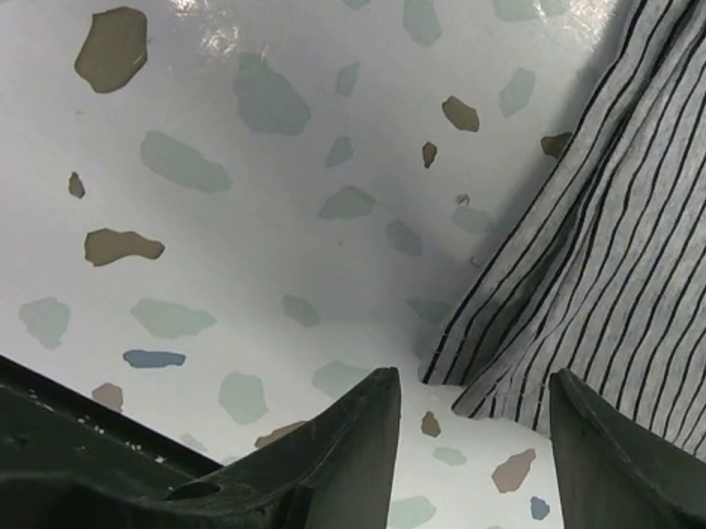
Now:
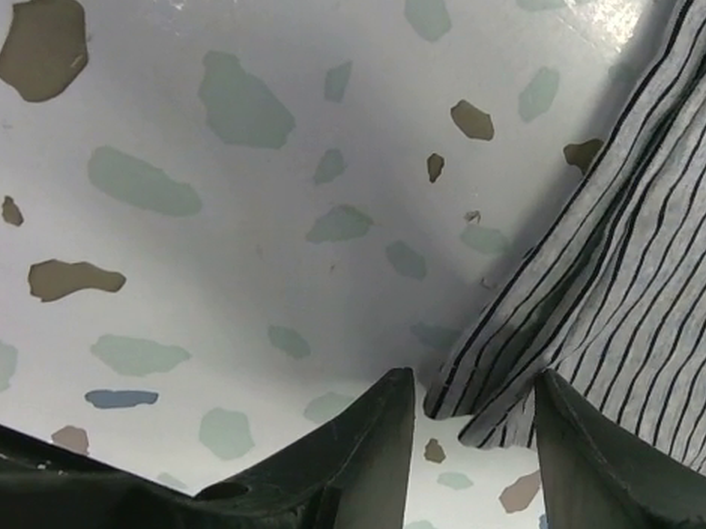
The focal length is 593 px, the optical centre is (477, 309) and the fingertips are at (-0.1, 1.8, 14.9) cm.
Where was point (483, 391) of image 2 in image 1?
[473, 363]
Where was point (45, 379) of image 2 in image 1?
[91, 338]
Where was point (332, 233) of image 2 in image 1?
[341, 211]
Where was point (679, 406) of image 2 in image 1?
[657, 385]
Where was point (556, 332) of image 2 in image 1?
[539, 307]
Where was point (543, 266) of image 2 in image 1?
[522, 243]
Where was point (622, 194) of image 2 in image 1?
[591, 179]
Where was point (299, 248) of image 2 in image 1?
[312, 224]
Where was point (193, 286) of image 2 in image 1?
[220, 256]
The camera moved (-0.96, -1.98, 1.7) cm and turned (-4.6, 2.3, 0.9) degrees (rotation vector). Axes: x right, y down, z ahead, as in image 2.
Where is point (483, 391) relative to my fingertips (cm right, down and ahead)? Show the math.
Same point in image 1: (473, 363)
Lens distortion: small
Without the rotation = (473, 363) rotated by (4.6, -2.3, -0.9) degrees = (450, 316)
Disparity in y = 316 − 391 = -75 px
Pixels from centre = 316 − 309 = 7 px
Depth = (focal length × move down − pixels from centre × move ahead) ÷ disparity = (593 × (-1.98) − 7 × 1.7) ÷ (-75) = (-1174.14 − 11.9) ÷ (-75) = -1186.04 ÷ (-75) = 15.8 cm
Right of the camera = (x − centre x) × depth ÷ focal length = (483 − 477) × 15.8 ÷ 593 = 0.2 cm
Down from the camera = (y − centre y) × depth ÷ focal length = (391 − 309) × 15.8 ÷ 593 = 2.2 cm
Offset = (right, down, depth) − fingertips = (0.2, 2.2, 15.8) − (-0.1, 1.8, 14.9) = (0.3, 0.4, 0.9) cm
Is that point where the fingertips would close? yes
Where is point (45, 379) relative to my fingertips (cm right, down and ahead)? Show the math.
Same point in image 1: (91, 338)
Lens distortion: small
Without the rotation = (91, 338) rotated by (4.6, -2.3, -0.9) degrees = (57, 297)
Disparity in y = 297 − 379 = -82 px
Pixels from centre = 297 − 309 = -12 px
Depth = (focal length × move down − pixels from centre × move ahead) ÷ disparity = (593 × (-1.98) − (-12) × 1.7) ÷ (-82) = (-1174.14 − (-20.4)) ÷ (-82) = -1153.74 ÷ (-82) = 14.1 cm
Right of the camera ≈ -10.5 cm
Down from the camera ≈ 1.7 cm
Offset = (right, down, depth) − fingertips = (-10.5, 1.7, 14.1) − (-0.1, 1.8, 14.9) = (-10.4, -0.1, -0.8) cm
Is that point where the fingertips would close? no
